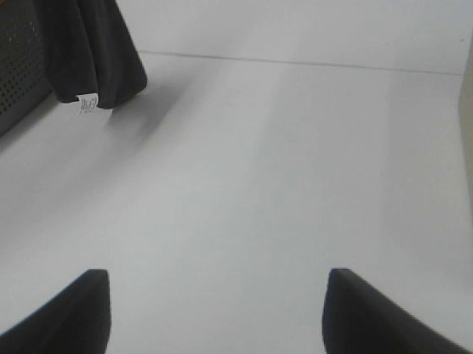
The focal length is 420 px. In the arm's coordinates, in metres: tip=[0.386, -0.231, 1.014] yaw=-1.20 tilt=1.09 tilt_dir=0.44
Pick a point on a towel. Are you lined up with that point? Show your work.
Towel: pixel (93, 51)
Spot straight below the gripper: below the picture
Error right in the picture: about -0.154 m
Error up in the picture: about 0.395 m
Picture right, in the arm's axes = (cos(yaw), sin(yaw)) = (cos(-1.20), sin(-1.20)) = (0.362, -0.932)
Picture up, in the arm's axes = (-sin(yaw), cos(yaw)) = (0.932, 0.362)
Move = error right * picture right + error up * picture up = -0.154 * (0.362, -0.932) + 0.395 * (0.932, 0.362) = (0.312, 0.287) m
New position = tip + move = (0.386, -0.231) + (0.312, 0.287) = (0.698, 0.056) m
Length of the move = sqrt(0.312^2 + 0.287^2) = 0.424 m
Lined up (within 0.02 m)? 0.424 >= 0.02, so no
